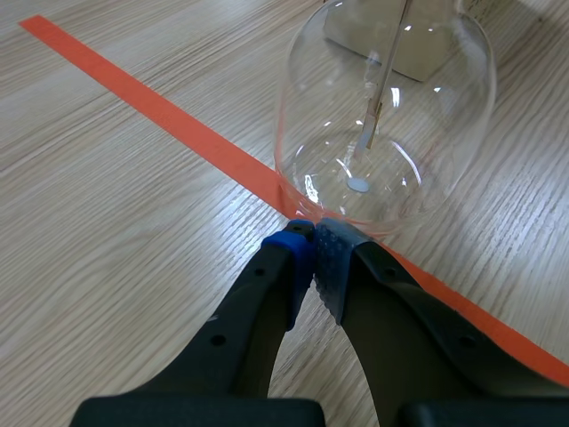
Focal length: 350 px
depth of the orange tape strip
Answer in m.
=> 0.21
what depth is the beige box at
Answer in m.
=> 0.27
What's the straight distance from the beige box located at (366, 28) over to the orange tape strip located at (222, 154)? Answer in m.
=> 0.16
